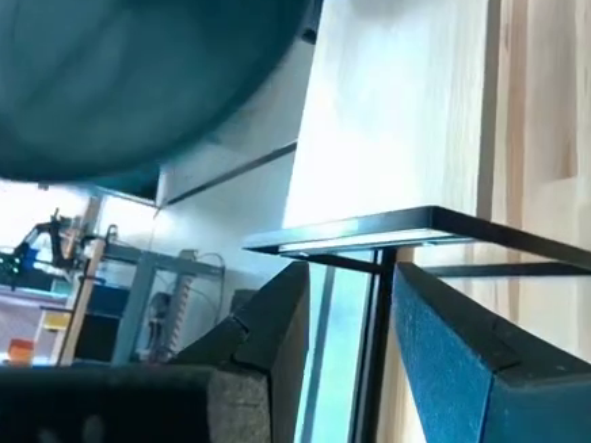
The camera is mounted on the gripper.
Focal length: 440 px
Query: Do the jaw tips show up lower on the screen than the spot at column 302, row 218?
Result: yes
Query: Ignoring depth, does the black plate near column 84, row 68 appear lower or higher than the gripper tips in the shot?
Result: higher
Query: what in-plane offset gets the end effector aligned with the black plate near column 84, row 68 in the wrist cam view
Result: left by 12.7 centimetres, then up by 4.5 centimetres
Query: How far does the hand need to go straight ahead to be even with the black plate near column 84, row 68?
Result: 13.1 centimetres
